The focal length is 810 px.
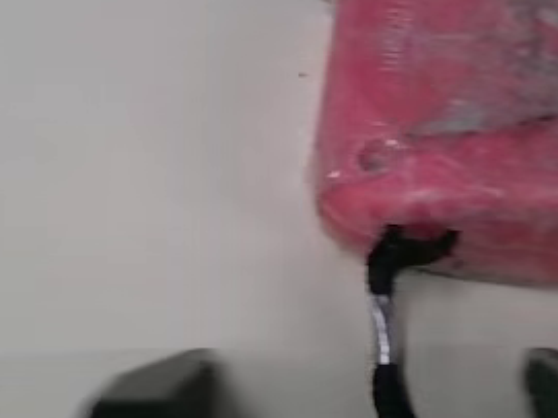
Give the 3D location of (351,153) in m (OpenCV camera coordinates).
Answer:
(0.010, -0.007, 0.109)

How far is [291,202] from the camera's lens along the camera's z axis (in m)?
0.12

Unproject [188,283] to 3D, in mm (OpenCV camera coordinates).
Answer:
(-12, 10, 108)

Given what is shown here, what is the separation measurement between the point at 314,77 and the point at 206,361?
58mm

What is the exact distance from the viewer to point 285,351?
0.333 ft

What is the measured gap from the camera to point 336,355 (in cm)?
10.1

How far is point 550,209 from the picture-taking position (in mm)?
101

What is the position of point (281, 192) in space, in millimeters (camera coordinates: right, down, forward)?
(0, -2, 119)

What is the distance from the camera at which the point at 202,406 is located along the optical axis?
3.68 inches

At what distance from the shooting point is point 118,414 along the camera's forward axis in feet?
0.28

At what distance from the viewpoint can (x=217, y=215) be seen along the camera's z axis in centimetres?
11.6

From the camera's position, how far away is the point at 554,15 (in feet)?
0.39

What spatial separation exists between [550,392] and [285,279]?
0.04 metres

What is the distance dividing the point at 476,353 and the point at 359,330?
15mm

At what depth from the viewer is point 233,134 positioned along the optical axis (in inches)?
5.00

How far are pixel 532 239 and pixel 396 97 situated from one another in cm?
2.6
